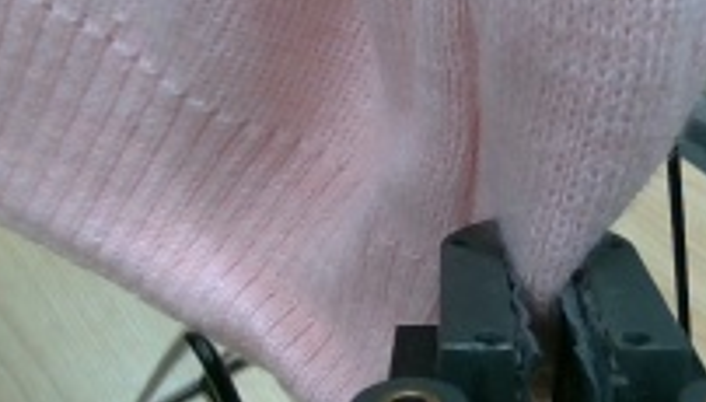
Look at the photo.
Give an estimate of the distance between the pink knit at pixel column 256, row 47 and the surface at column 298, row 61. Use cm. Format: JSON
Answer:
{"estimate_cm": 0.8}
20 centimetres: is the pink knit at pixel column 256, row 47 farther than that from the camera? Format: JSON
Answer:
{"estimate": false}
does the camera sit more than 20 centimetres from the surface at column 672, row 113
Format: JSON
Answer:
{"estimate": false}
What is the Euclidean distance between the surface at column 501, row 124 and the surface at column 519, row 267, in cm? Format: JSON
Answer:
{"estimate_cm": 1.9}
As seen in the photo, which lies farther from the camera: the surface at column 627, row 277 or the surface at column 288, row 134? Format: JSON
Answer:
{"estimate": "surface at column 288, row 134"}
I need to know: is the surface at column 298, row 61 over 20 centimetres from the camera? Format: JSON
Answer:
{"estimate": false}
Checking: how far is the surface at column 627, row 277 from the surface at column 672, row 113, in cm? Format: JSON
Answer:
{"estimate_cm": 2.0}
